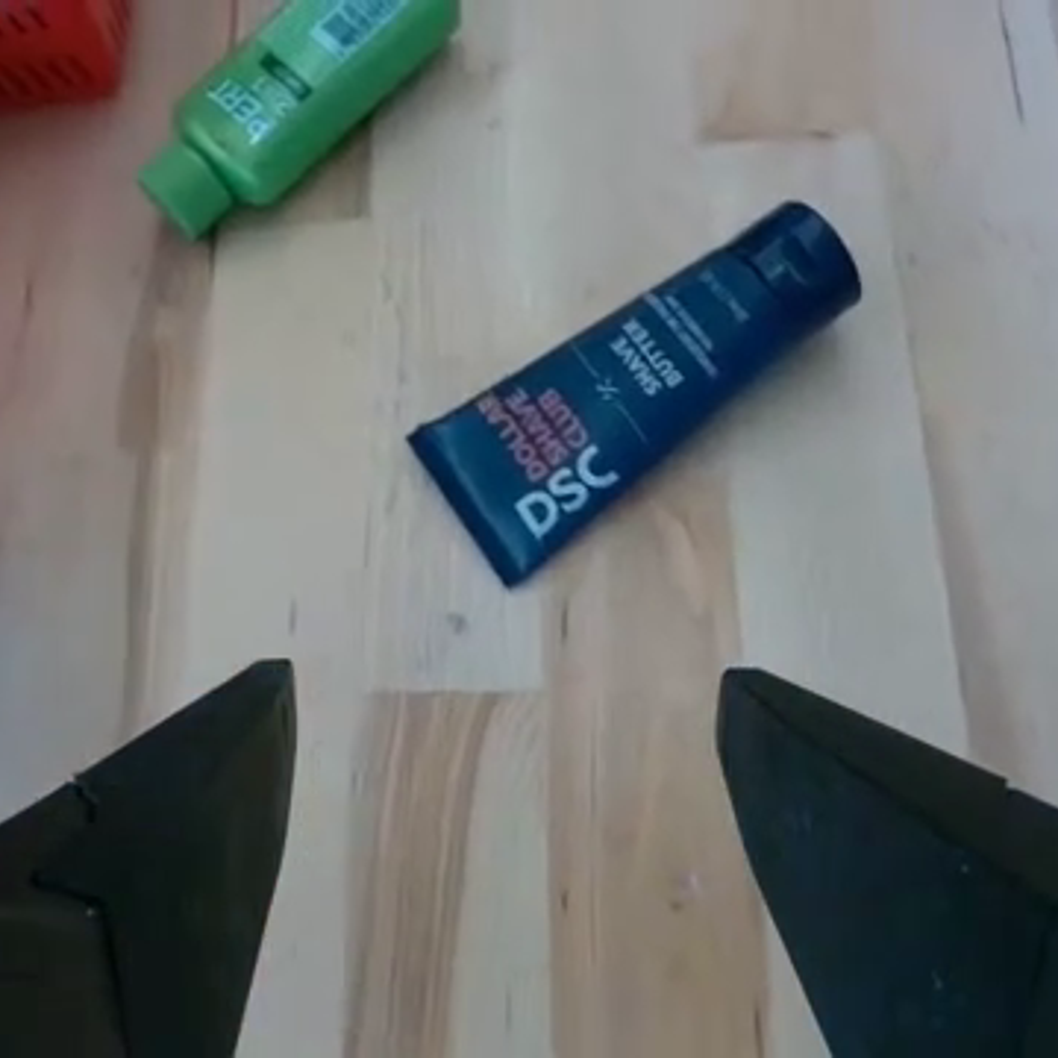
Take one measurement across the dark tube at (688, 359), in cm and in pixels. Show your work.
Actual span ≈ 10.4 cm
Opposite edges: (458, 513), (847, 254)
Apparent span = √((847 − 458)² + (513 − 254)²) = 467 px
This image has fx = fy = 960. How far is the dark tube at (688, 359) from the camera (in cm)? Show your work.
Depth = focal length × actual span ÷ apparent span = 960 × 10.4 ÷ 467 = 21.4 cm
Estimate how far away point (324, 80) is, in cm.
24.5
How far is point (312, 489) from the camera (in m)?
0.236
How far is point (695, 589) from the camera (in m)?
0.214
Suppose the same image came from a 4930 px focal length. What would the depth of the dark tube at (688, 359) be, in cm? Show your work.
Depth = focal length × actual span ÷ apparent span = 4930 × 10.4 ÷ 467 = 109.8 cm
